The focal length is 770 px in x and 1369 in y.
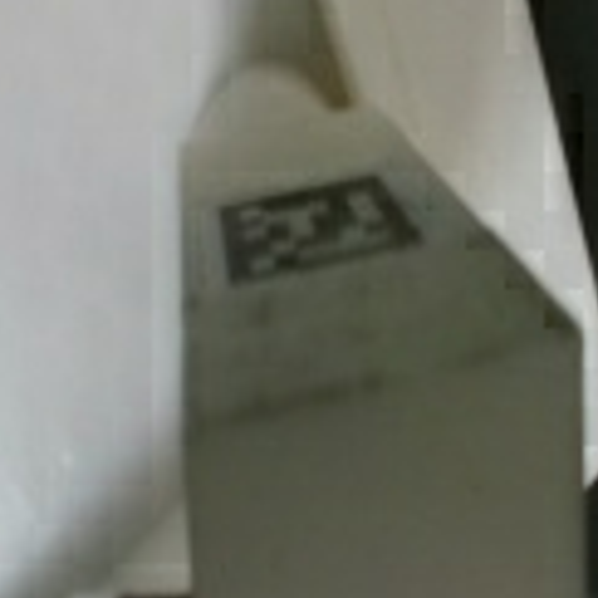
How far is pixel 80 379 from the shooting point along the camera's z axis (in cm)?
14.9

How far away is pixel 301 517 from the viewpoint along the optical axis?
0.061 m

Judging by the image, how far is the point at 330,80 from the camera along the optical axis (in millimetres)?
146

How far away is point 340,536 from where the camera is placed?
0.203ft

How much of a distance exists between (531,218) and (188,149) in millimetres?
62

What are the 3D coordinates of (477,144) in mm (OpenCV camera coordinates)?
(29, -14, 123)

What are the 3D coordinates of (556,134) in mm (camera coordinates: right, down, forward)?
(42, -15, 125)

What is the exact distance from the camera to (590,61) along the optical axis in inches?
6.08

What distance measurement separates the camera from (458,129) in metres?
0.122

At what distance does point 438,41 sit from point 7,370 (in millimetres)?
86

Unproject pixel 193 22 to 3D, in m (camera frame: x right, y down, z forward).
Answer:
(-0.019, -0.028, 0.140)

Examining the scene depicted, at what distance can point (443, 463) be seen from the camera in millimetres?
62

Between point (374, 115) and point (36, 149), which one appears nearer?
point (374, 115)

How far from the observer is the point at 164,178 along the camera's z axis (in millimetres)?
144

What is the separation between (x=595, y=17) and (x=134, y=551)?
0.110 meters

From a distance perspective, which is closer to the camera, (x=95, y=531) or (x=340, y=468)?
(x=340, y=468)

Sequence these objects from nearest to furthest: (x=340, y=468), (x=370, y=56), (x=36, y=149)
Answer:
(x=340, y=468)
(x=370, y=56)
(x=36, y=149)

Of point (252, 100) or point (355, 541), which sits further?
point (252, 100)

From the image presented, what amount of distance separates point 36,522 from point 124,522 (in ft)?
0.054

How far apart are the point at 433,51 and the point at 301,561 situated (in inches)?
2.73

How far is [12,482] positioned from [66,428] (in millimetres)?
12

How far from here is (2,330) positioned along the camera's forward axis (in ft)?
0.475

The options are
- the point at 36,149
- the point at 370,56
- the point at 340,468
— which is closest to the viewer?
the point at 340,468
